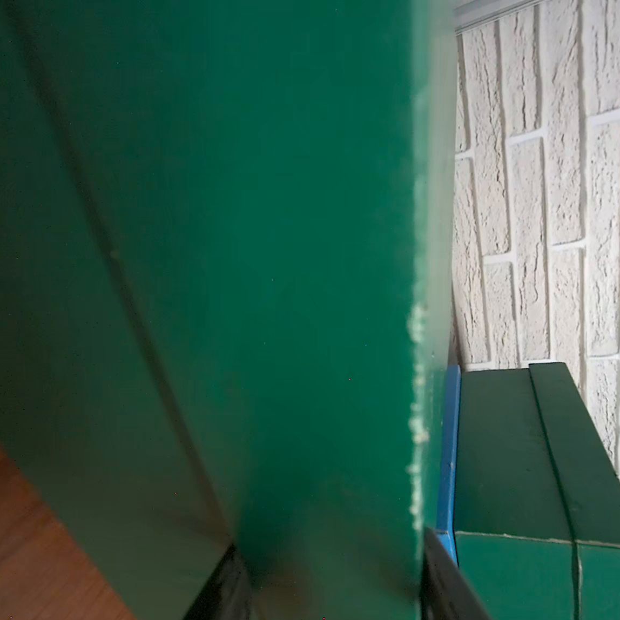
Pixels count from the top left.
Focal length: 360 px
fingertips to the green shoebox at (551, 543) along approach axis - 3.6in.
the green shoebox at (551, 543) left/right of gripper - Right.
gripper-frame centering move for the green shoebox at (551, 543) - 5.5in to the right, 5.4in down.
